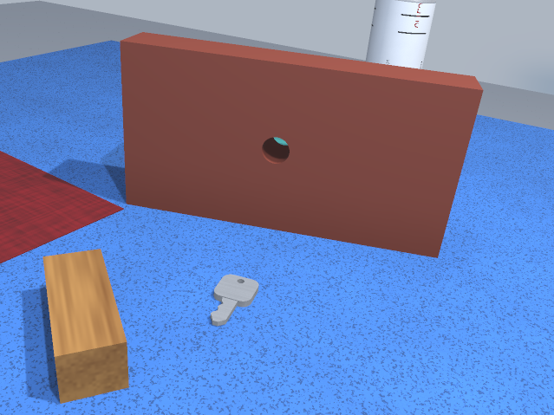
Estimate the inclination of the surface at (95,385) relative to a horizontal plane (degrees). 90
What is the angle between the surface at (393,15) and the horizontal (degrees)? 90
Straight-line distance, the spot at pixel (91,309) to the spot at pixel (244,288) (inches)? 3.3
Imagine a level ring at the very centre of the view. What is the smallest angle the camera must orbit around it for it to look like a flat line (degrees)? 27
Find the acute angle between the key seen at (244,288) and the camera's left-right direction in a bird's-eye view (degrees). 73
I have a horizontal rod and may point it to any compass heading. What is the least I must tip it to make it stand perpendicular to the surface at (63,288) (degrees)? 90
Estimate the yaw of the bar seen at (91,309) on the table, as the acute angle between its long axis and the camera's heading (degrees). 27
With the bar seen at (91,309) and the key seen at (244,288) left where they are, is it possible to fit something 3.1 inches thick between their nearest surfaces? no
